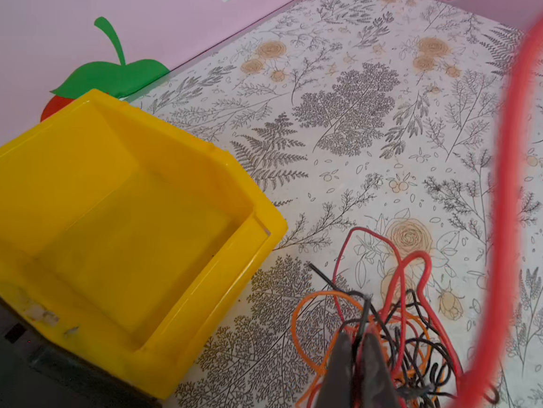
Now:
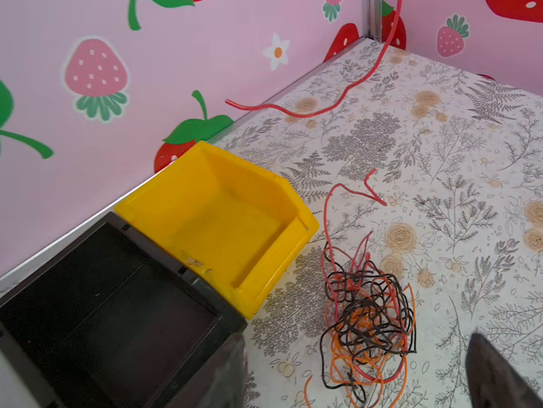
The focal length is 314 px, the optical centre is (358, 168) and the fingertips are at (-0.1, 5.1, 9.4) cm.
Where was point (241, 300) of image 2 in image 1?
[145, 368]
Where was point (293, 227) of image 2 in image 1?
[245, 230]
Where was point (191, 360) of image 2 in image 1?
out of view
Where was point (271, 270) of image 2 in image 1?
[210, 303]
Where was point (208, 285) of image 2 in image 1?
[70, 356]
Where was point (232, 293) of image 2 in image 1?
[126, 360]
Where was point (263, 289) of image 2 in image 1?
[194, 339]
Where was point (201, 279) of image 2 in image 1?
[54, 347]
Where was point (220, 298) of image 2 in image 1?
[99, 374]
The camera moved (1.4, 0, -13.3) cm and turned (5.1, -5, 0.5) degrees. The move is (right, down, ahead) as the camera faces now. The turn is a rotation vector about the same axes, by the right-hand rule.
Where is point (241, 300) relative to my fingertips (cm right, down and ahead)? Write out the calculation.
Same point in image 1: (145, 368)
Lens distortion: small
Without the rotation = (145, 368) rotated by (-5.1, 5, -0.5) degrees = (173, 399)
Parallax in y = 399 − 300 = 99 px
Pixels from centre = 399 − 168 = 231 px
Depth = (focal length × move down − pixels from centre × move ahead) ÷ parallax = (314 × 0 − 231 × (-13.3)) ÷ 99 = (0 − (-3072.3)) ÷ 99 = 3072.3 ÷ 99 = 31.0 cm
Right of the camera ≈ -11.5 cm
Down from the camera ≈ 12.0 cm
Offset = (right, down, depth) − fingertips = (-11.5, 12.0, 31.0) − (-0.1, 5.1, 9.4) = (-11.4, 6.9, 21.6) cm
Would closing now pinch that exact spot? no
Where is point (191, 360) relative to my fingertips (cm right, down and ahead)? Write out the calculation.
Same point in image 1: out of view, so can't triangulate
Estimated depth ≈ 27.1 cm
Right of the camera ≈ -14.3 cm
Down from the camera ≈ 15.4 cm
Offset = (right, down, depth) − fingertips = (-14.3, 15.4, 27.1) − (-0.1, 5.1, 9.4) = (-14.2, 10.3, 17.7) cm
Would closing now pinch that exact spot? no
